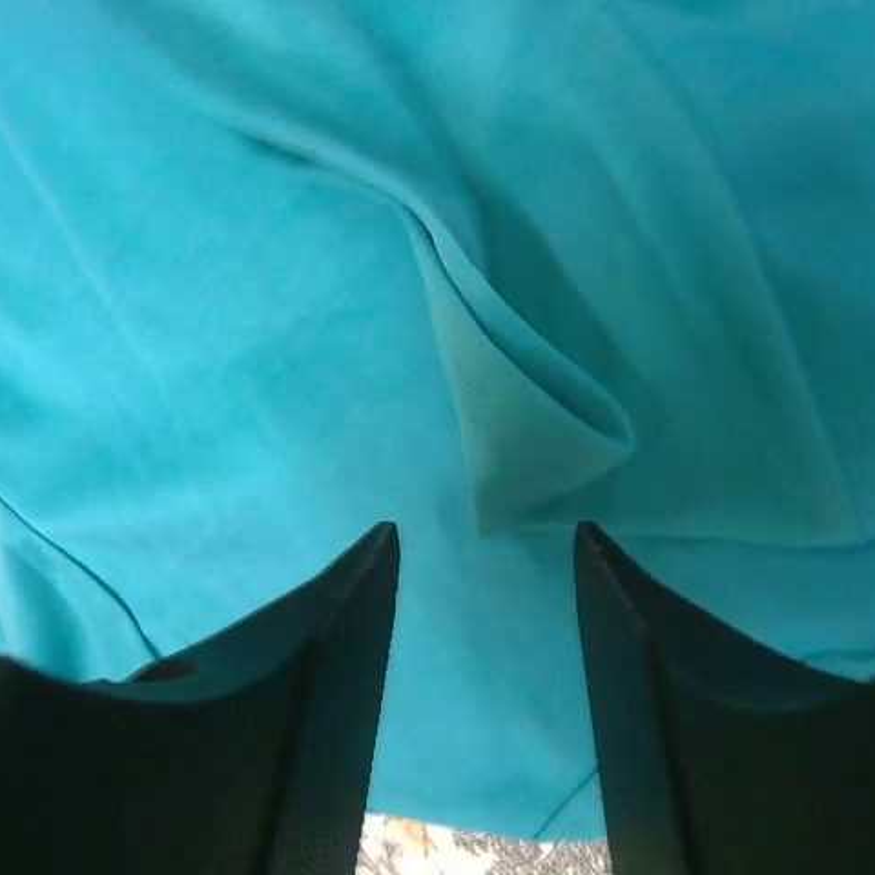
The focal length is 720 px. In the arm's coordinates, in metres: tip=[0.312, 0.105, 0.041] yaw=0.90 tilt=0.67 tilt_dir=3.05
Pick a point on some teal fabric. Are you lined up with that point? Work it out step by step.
Teal fabric: pixel (702, 277)
Spot straight below the gripper: (521, 502)
Offset right in the image ≈ 0.037 m
Offset up in the image ≈ 0.053 m
Image right, in the arm's axes = (cos(yaw), sin(yaw)) = (cos(0.90), sin(0.90)) = (0.622, 0.783)
Image up, in the arm's axes = (-sin(yaw), cos(yaw)) = (-0.783, 0.622)
Move = offset right × image right + offset up × image up = 0.037 × (0.622, 0.783) + 0.053 × (-0.783, 0.622) = (-0.018, 0.062) m
New position = tip + move = (0.312, 0.105) + (-0.018, 0.062) = (0.294, 0.167) m
Length of the move = √((-0.018)² + 0.062²) = 0.065 m
Lined up (within 0.02 m)? 0.065 ≥ 0.02, so no
